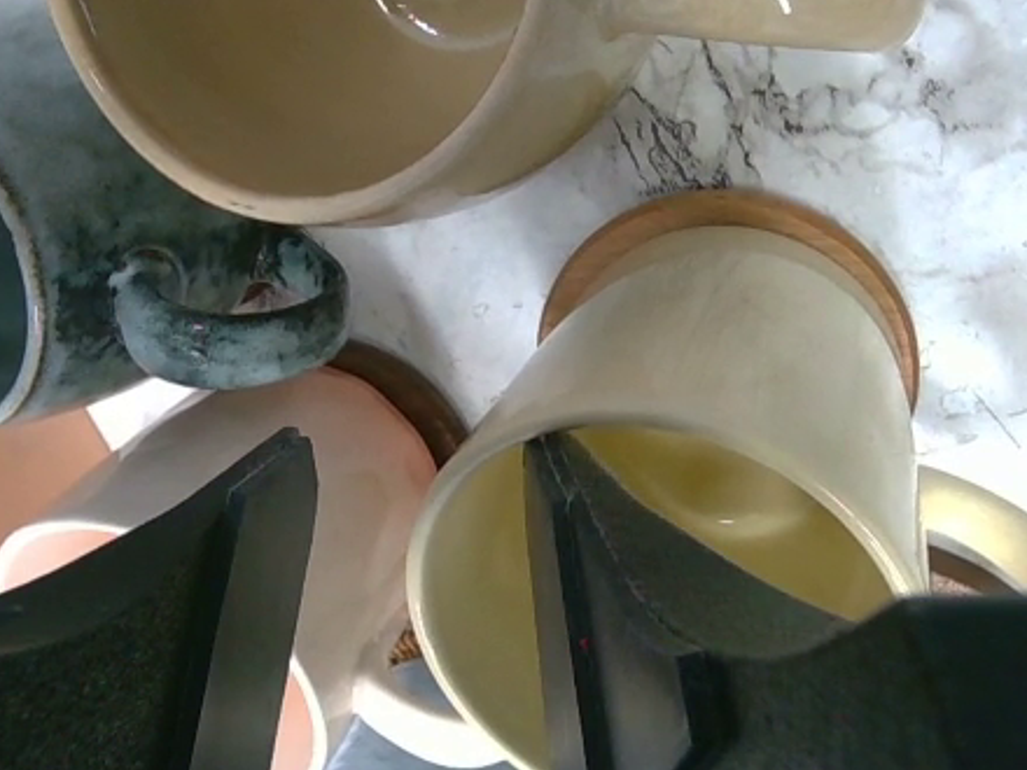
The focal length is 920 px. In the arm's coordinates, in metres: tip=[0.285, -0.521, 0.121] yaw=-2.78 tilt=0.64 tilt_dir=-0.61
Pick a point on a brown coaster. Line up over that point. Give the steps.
Brown coaster: at (703, 206)
Spot straight below the gripper: (570, 292)
Offset right in the picture ≈ 0.030 m
Offset up in the picture ≈ 0.024 m
Picture right, in the arm's axes = (cos(yaw), sin(yaw)) = (cos(-2.78), sin(-2.78)) = (-0.935, -0.354)
Picture up, in the arm's axes = (-sin(yaw), cos(yaw)) = (0.354, -0.935)
Move = offset right × picture right + offset up × picture up = 0.030 × (-0.935, -0.354) + 0.024 × (0.354, -0.935) = (-0.020, -0.033) m
New position = tip + move = (0.285, -0.521) + (-0.020, -0.033) = (0.265, -0.554) m
Distance to move = √((-0.020)² + (-0.033)²) = 0.039 m
Lined up already (within 0.02 m)? 0.039 ≥ 0.02, so no
